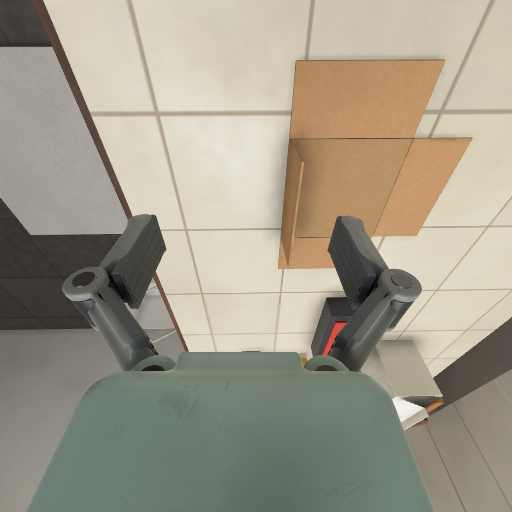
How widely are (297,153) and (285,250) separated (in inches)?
5.11

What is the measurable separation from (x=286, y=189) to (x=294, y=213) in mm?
52

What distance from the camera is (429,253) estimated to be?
1.280ft

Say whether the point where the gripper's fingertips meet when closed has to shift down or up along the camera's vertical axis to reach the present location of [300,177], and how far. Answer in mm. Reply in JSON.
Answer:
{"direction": "up", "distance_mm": 62}

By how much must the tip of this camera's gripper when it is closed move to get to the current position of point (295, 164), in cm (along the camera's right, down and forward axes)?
(4.5, -8.0, 10.6)

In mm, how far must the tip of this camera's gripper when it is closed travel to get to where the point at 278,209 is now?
203

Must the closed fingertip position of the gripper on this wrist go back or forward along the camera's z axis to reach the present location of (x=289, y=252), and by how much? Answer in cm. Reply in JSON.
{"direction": "forward", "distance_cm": 16.1}

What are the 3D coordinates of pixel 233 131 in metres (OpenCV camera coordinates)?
(-0.025, -0.137, 0.261)

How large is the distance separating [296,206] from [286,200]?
2.07 inches

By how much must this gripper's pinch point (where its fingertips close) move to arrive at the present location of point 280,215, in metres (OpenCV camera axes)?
(0.040, -0.044, 0.200)

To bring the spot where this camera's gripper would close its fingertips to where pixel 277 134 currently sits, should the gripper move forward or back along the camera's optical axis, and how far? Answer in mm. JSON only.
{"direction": "forward", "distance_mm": 128}

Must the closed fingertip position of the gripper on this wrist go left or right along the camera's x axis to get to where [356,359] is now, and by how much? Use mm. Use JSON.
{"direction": "right", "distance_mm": 38}

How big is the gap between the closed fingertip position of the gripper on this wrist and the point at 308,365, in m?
0.08

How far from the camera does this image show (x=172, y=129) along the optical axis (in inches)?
10.17

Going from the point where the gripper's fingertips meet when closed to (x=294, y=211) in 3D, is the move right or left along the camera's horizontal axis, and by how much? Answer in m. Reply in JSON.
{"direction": "right", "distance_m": 0.047}

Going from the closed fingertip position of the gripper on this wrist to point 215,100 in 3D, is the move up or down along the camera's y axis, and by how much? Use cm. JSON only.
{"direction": "up", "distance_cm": 14.4}

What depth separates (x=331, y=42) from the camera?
213mm

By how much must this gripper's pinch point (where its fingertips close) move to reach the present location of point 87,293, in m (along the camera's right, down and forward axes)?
(-0.056, 0.027, -0.049)

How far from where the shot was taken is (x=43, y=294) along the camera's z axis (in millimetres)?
1846

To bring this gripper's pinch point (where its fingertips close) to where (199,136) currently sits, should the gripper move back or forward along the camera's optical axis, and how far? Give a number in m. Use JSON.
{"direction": "forward", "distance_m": 0.128}
